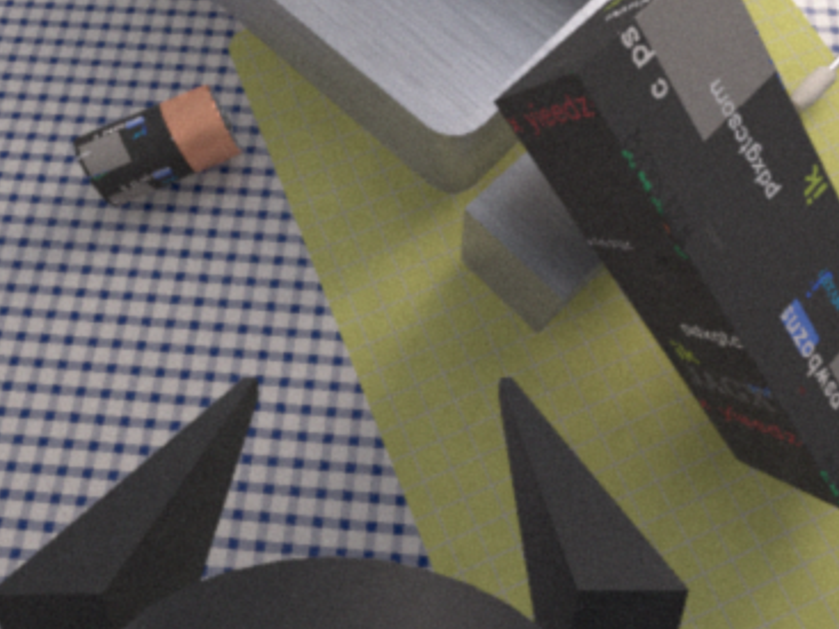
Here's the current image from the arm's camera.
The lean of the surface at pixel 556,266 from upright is 90 deg.
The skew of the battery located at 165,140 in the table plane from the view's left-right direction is 25 deg.
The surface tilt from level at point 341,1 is 0 deg.
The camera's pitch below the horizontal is 76 deg.
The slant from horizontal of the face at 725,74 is 32 deg.
